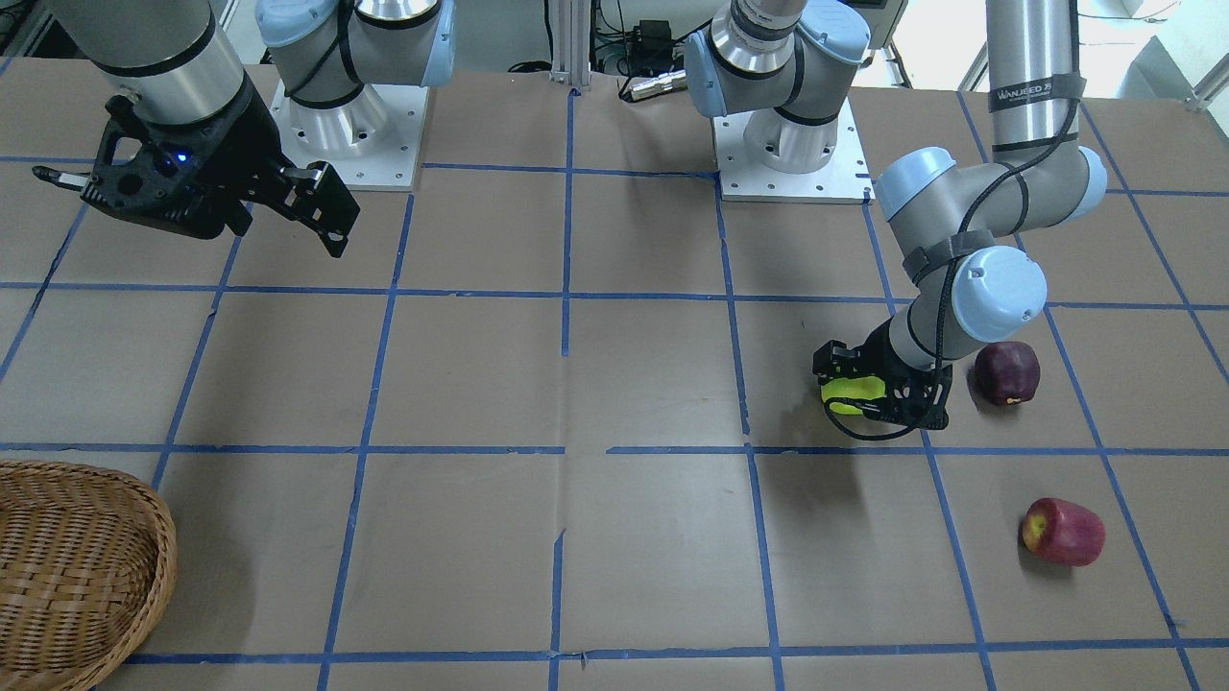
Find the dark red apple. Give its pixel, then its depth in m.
(1005, 371), 0.871 m
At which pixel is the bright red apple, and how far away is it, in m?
(1062, 531), 0.762 m
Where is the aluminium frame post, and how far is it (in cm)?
(570, 17), 109.0 cm
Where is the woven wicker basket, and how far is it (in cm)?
(89, 556), 74.3 cm
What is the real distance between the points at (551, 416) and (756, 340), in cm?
30.8
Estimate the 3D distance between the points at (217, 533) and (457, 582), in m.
0.29
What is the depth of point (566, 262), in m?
0.99
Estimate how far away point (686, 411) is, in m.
0.88
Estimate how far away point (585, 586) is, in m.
0.77
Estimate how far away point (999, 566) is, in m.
0.80
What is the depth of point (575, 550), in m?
0.79
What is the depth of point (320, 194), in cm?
50.5
